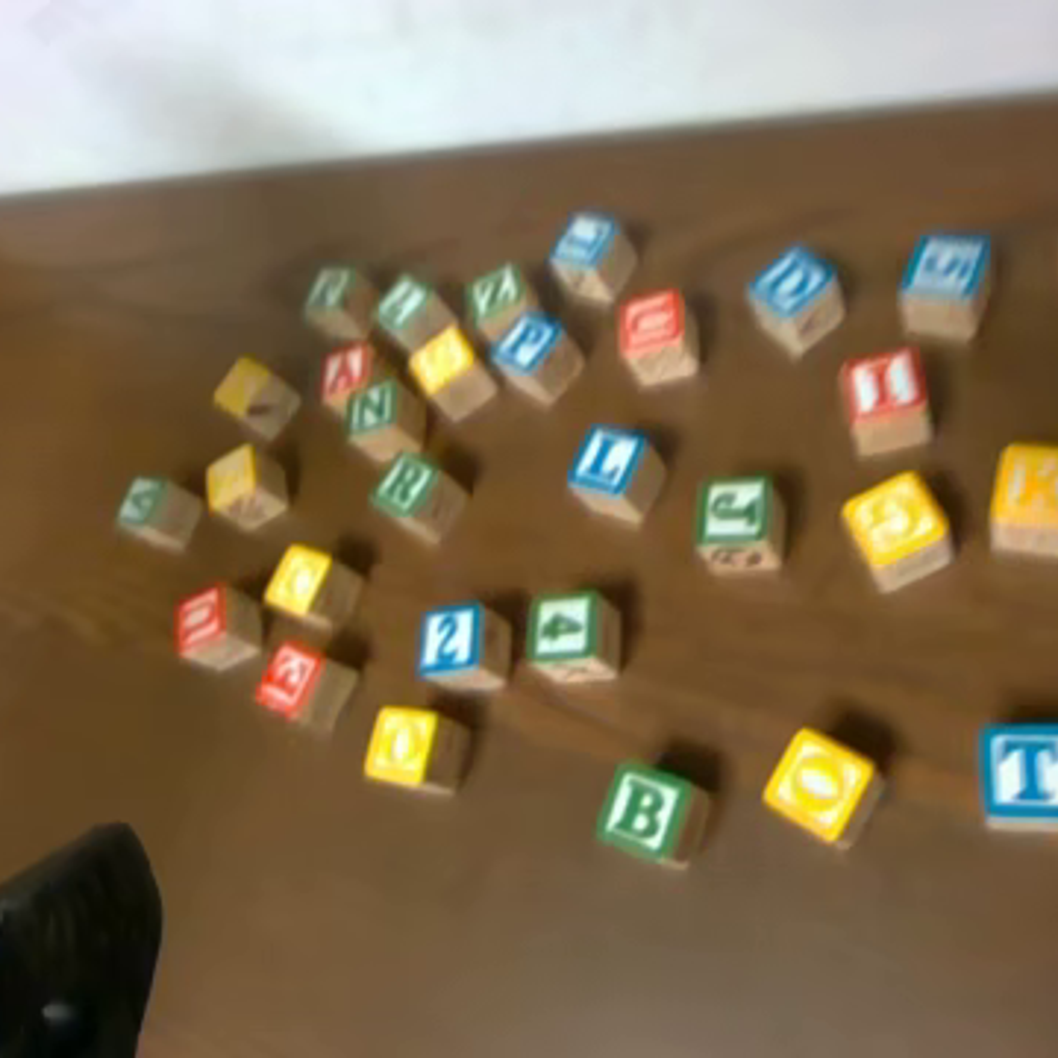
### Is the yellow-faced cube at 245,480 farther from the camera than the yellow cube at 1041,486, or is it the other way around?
The yellow-faced cube.

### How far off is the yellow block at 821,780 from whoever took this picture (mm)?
Roughly 334 millimeters from the viewpoint.

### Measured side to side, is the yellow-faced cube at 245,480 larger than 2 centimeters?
Yep

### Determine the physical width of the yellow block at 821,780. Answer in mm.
About 29 millimeters across.

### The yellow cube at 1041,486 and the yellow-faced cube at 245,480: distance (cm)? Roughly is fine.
Best guess: 39 centimeters.

